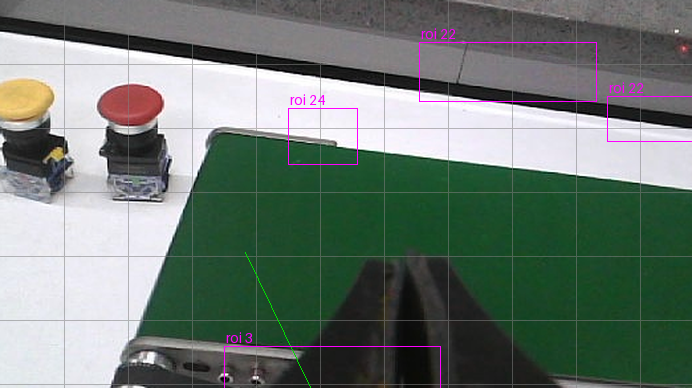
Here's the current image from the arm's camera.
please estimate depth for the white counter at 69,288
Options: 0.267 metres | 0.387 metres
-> 0.387 metres
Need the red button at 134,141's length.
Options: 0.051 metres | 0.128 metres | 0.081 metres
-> 0.081 metres
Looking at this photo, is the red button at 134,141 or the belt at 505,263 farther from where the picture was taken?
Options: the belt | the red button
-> the red button
